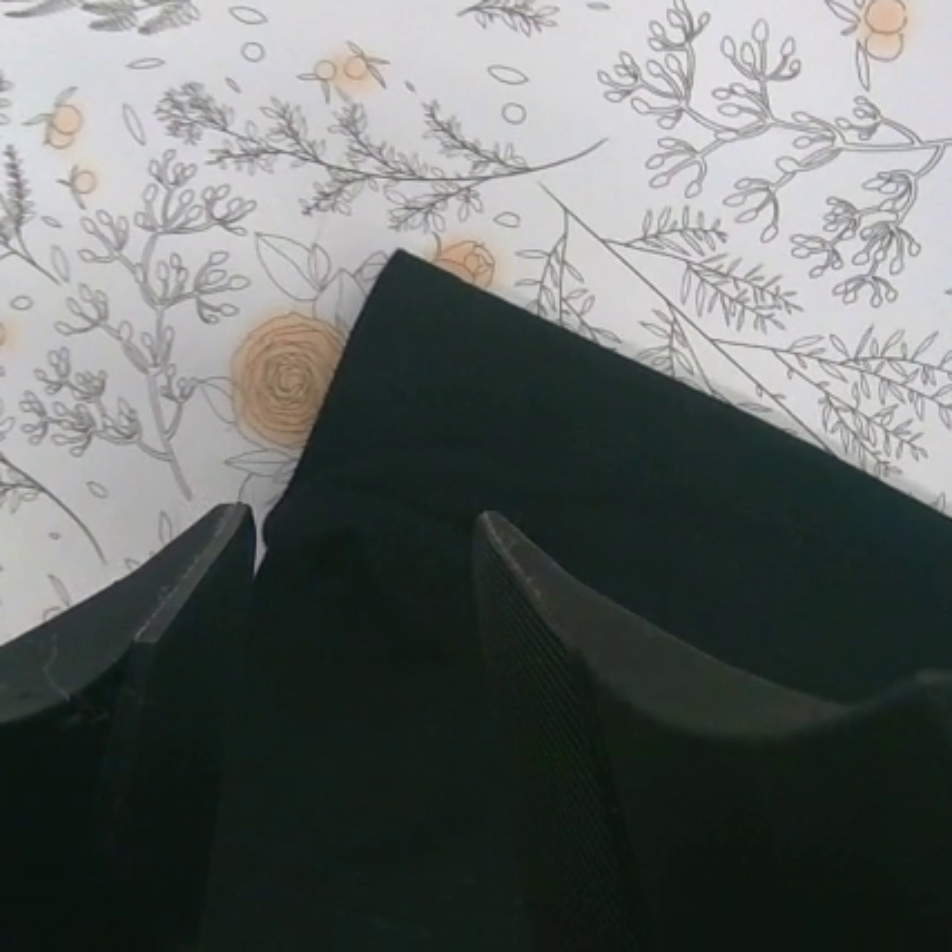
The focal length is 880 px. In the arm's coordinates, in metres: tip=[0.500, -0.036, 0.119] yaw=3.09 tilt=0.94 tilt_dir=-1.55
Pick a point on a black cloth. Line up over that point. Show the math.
Black cloth: pixel (779, 560)
Going straight down, the gripper lands at: (396, 509)
Gap right in the picture ≈ 0.103 m
Gap up in the picture ≈ -0.013 m
Picture right, in the arm's axes = (cos(yaw), sin(yaw)) = (cos(3.09), sin(3.09)) = (-0.999, 0.052)
Picture up, in the arm's axes = (-sin(yaw), cos(yaw)) = (-0.052, -0.999)
Move = gap right × picture right + gap up × picture up = 0.103 × (-0.999, 0.052) + (-0.013) × (-0.052, -0.999) = (-0.102, 0.018) m
Goal = tip + move = (0.500, -0.036) + (-0.102, 0.018) = (0.398, -0.018) m
Distance to move = √((-0.102)² + 0.018²) = 0.104 m
Lined up before the move (within 0.02 m)? 0.104 ≥ 0.02, so no
